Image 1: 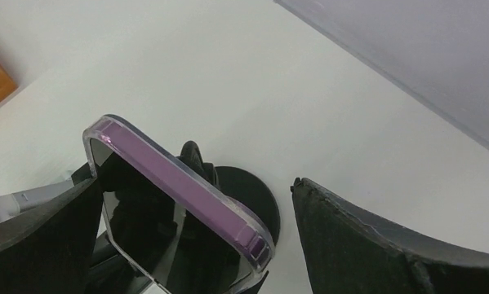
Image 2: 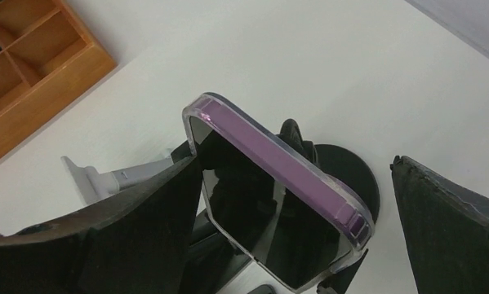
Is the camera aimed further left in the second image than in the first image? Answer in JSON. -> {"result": "yes"}
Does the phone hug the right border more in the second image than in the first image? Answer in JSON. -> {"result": "yes"}
